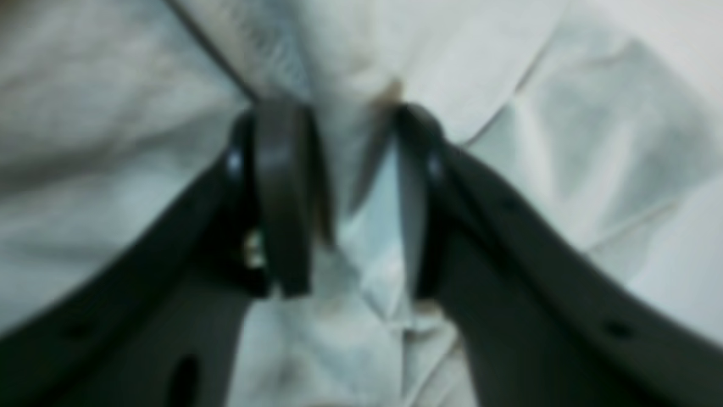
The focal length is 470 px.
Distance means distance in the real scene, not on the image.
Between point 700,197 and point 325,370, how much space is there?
0.492ft

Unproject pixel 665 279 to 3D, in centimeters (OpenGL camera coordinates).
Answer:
(11.8, -2.9, -18.5)

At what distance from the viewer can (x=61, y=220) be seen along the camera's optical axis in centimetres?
12.5

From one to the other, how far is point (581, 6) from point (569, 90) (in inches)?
1.04

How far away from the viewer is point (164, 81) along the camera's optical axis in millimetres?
115

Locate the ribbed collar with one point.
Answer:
(233,8)

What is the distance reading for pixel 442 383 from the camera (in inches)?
6.89

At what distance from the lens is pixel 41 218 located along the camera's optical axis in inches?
4.87

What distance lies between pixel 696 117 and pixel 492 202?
120 mm

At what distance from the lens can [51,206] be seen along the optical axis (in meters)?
0.123

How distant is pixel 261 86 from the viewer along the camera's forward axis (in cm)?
11.8

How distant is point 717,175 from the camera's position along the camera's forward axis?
0.553 ft

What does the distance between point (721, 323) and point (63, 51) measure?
25.4 centimetres

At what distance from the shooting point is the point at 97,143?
11.8 cm

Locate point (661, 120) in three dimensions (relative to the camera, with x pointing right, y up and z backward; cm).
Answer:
(10.0, 2.8, -15.4)
